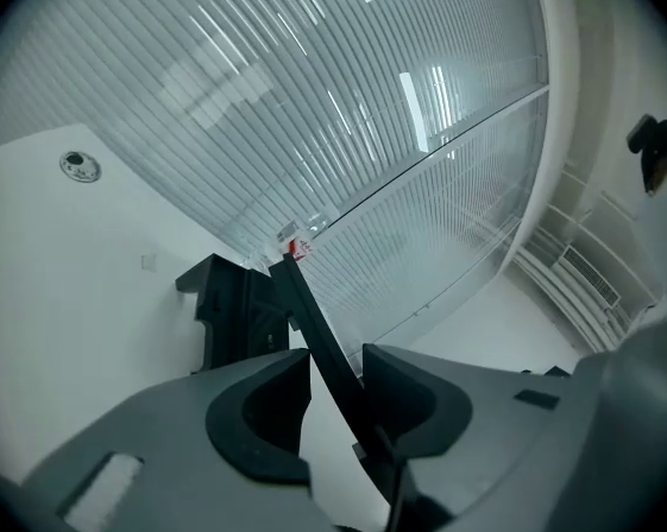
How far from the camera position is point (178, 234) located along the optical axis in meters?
0.24

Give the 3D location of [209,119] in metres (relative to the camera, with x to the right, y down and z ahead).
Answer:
(-0.214, -0.254, 0.219)

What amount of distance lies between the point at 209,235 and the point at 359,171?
1.221ft

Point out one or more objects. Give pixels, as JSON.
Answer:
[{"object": "handset", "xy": [306, 304]}]

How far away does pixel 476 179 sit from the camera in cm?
58.8

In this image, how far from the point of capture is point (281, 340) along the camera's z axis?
0.20 meters

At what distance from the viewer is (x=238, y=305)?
0.549 feet

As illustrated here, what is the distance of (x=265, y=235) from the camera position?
0.43 meters

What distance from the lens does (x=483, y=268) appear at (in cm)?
141.7

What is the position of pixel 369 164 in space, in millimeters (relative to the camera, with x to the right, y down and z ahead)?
(89, -254, 407)

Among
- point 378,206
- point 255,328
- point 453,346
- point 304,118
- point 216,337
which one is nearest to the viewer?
point 216,337

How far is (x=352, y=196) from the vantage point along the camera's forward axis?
45.1cm

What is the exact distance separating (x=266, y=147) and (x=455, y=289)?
5.469ft

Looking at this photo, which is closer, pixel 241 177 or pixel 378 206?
pixel 241 177

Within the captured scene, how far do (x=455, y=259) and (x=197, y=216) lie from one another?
4.030 ft

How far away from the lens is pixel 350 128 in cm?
33.1

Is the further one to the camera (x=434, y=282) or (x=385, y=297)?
(x=434, y=282)

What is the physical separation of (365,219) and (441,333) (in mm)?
2227
